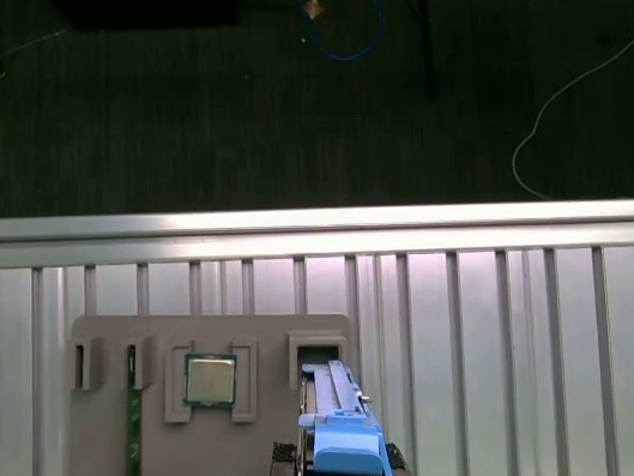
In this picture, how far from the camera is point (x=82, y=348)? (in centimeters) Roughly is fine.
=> Approximately 33 centimeters
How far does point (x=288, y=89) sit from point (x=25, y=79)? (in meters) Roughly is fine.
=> Approximately 0.65 meters
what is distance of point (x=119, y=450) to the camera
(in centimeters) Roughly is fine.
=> Approximately 33 centimeters
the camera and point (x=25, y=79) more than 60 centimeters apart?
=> Yes
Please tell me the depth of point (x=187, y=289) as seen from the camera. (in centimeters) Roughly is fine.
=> Approximately 36 centimeters
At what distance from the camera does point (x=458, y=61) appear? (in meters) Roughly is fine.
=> Approximately 1.26 meters
